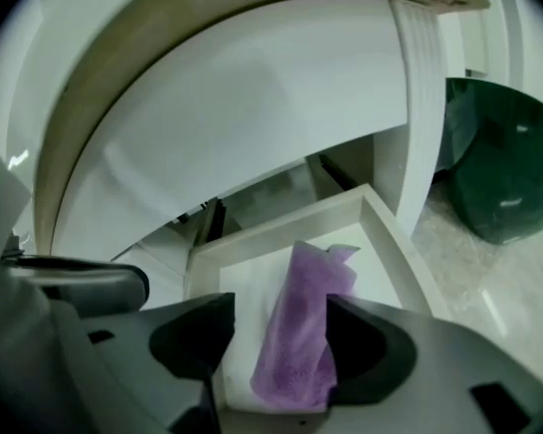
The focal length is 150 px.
Prompt: which one is more distant pixel column 384, row 151 or pixel column 272, row 227
Response: pixel column 272, row 227

Prompt: Work out how far the open white drawer located at column 287, row 224 is from the camera's viewpoint.
Response: around 0.173 meters

Prompt: What distance separates pixel column 397, row 155 from the open white drawer located at column 287, row 224?
Response: around 0.132 meters

Prompt: What distance separates pixel column 397, row 155 from the camera?
Response: around 0.104 meters

Prompt: How far from pixel column 407, row 168 is pixel column 384, row 151?
Response: around 0.030 meters

